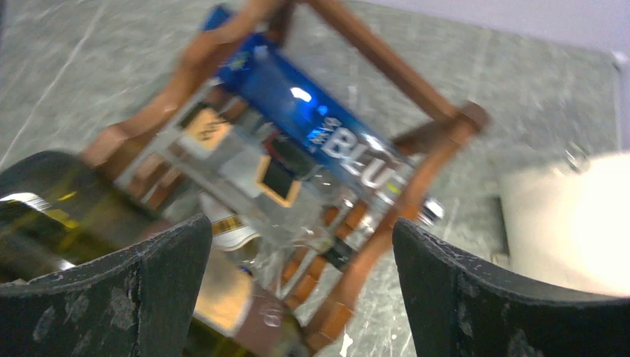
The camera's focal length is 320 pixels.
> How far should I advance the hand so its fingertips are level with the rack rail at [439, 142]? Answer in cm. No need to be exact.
13
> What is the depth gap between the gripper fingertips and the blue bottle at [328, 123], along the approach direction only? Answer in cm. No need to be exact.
16
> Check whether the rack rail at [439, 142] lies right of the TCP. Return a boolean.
True
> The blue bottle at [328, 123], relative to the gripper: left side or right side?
right
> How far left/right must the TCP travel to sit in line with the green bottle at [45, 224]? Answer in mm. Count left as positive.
+131
